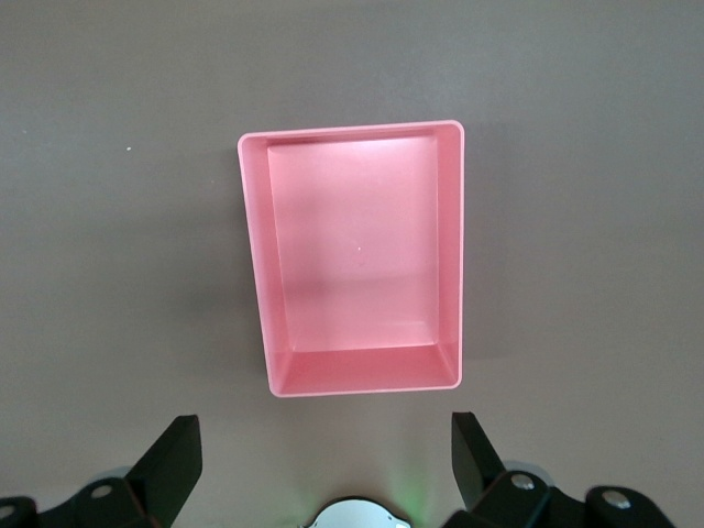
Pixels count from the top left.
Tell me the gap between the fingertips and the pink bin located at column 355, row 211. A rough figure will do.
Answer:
43 cm
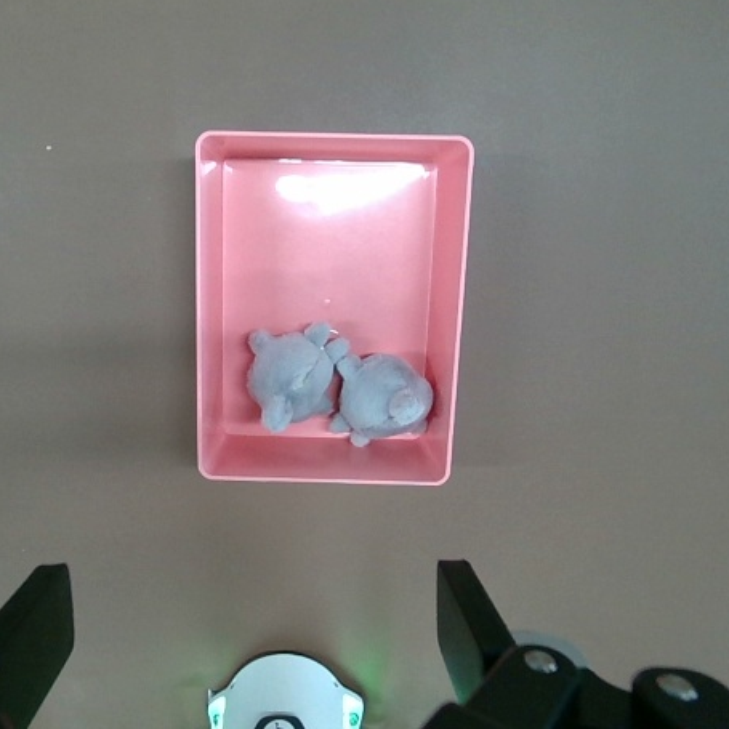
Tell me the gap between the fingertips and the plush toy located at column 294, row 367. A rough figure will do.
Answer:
45 cm
